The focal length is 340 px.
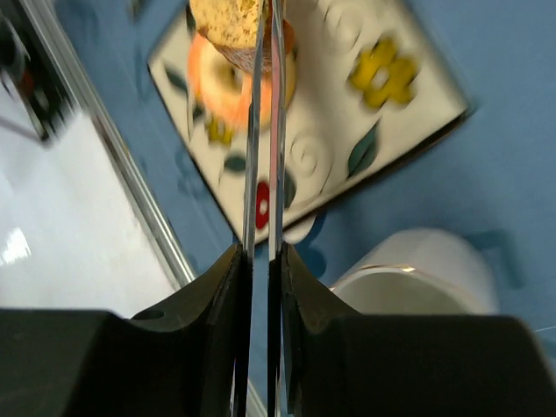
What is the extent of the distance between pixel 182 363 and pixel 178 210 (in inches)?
13.10

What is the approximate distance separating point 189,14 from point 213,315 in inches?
11.88

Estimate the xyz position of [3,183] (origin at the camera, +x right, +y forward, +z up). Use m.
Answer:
(-0.470, 0.580, 0.044)

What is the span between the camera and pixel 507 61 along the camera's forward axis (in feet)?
0.674

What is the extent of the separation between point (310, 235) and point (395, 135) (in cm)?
11.0

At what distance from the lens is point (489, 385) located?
3.0cm

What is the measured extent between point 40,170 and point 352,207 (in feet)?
1.570

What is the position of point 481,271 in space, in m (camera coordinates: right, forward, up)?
(0.124, 0.208, -0.039)

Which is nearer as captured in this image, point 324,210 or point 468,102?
point 468,102

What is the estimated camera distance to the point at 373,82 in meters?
0.238

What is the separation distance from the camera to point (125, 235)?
43.0 cm

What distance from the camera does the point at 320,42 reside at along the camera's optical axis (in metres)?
0.253

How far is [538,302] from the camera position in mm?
220

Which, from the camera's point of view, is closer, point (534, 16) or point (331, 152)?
point (534, 16)

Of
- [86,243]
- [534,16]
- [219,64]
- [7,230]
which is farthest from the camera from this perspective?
[7,230]

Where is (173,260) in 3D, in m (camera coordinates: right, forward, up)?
(-0.120, 0.393, -0.059)

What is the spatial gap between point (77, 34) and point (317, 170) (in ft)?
1.144

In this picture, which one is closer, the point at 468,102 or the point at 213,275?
the point at 213,275

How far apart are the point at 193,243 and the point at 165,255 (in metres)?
0.052

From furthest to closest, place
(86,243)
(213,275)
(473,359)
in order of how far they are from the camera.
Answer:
(86,243), (213,275), (473,359)

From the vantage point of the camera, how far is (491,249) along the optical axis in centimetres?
22.8

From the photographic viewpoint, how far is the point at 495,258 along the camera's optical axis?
0.228m

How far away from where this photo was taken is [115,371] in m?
0.038
